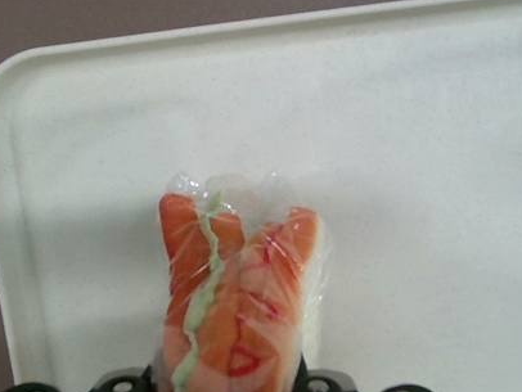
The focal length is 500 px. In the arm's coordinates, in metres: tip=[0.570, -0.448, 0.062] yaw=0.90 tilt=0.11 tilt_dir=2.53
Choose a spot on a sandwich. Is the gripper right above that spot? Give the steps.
Sandwich: at (233, 324)
Spot straight below the gripper: (247, 298)
Offset right in the image ≈ 0.003 m
Offset up in the image ≈ 0.022 m, ignoring height (the point only appears below the landing spot because of the viewpoint)
Image right, in the arm's axes = (cos(yaw), sin(yaw)) = (cos(0.90), sin(0.90)) = (0.622, 0.783)
Image up, in the arm's axes = (-sin(yaw), cos(yaw)) = (-0.783, 0.622)
Move = offset right × image right + offset up × image up = 0.003 × (0.622, 0.783) + 0.022 × (-0.783, 0.622) = (-0.015, 0.016) m
Goal = tip + move = (0.570, -0.448) + (-0.015, 0.016) = (0.555, -0.432) m
Distance to move = √((-0.015)² + 0.016²) = 0.022 m
Lined up (within 0.02 m)? 0.022 ≥ 0.02, so no
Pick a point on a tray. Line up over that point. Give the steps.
Tray: at (503, 194)
Spot straight below the gripper: (247, 298)
Offset right in the image ≈ 0.113 m
Offset up in the image ≈ 0.046 m
Image right, in the arm's axes = (cos(yaw), sin(yaw)) = (cos(0.90), sin(0.90)) = (0.622, 0.783)
Image up, in the arm's axes = (-sin(yaw), cos(yaw)) = (-0.783, 0.622)
Move = offset right × image right + offset up × image up = 0.113 × (0.622, 0.783) + 0.046 × (-0.783, 0.622) = (0.034, 0.117) m
Goal = tip + move = (0.570, -0.448) + (0.034, 0.117) = (0.604, -0.331) m
Distance to move = √(0.034² + 0.117²) = 0.122 m
Lined up already (within 0.02 m)? 0.122 ≥ 0.02, so no
